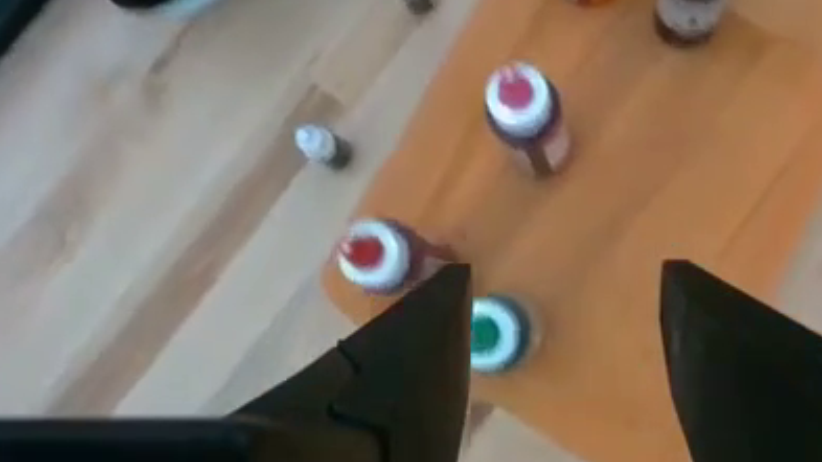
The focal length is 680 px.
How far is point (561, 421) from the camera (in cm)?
35.8
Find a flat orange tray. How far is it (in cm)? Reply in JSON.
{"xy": [754, 153], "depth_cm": 37.0}
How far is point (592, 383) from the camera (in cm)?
35.9
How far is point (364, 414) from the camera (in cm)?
6.0
